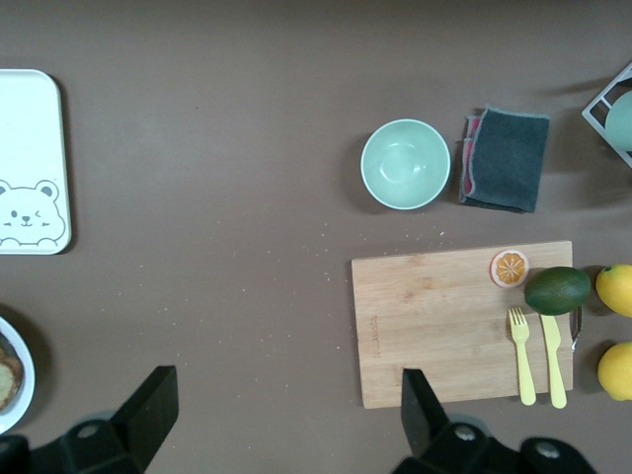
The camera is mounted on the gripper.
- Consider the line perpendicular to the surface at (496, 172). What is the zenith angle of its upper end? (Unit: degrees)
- approx. 15 degrees
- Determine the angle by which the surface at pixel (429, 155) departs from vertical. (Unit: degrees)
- approx. 39 degrees
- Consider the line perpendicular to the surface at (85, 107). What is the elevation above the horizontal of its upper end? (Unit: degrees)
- approx. 90 degrees
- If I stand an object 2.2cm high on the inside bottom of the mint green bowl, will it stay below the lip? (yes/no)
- yes
